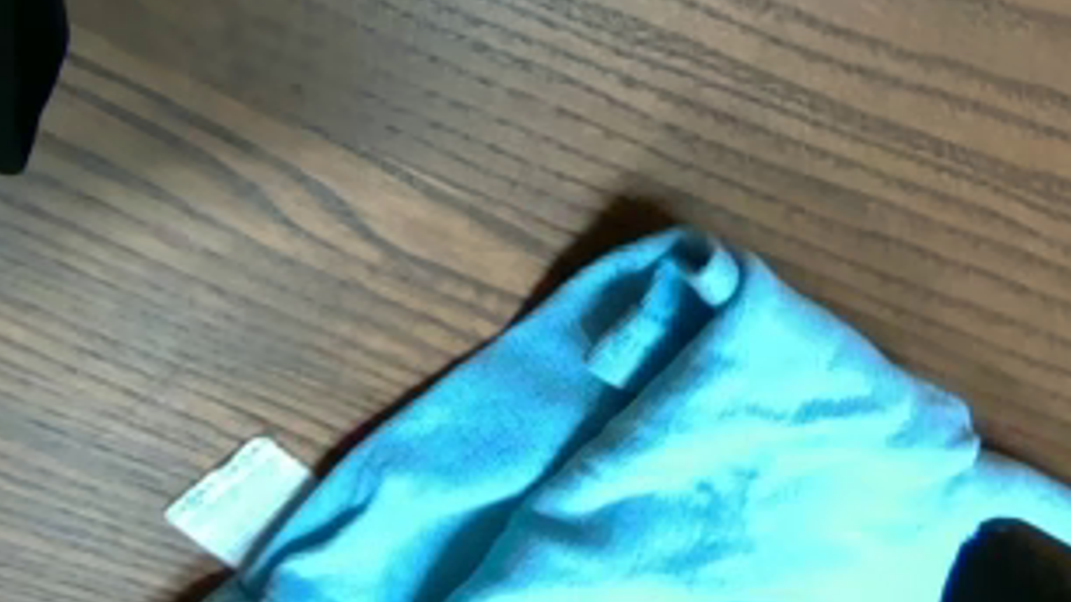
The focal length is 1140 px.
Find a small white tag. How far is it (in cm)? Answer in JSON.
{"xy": [246, 491], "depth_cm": 22.5}
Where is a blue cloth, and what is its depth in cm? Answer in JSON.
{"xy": [596, 586], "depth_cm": 21.6}
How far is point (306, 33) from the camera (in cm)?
19.1
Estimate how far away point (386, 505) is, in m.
0.223
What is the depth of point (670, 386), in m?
0.206
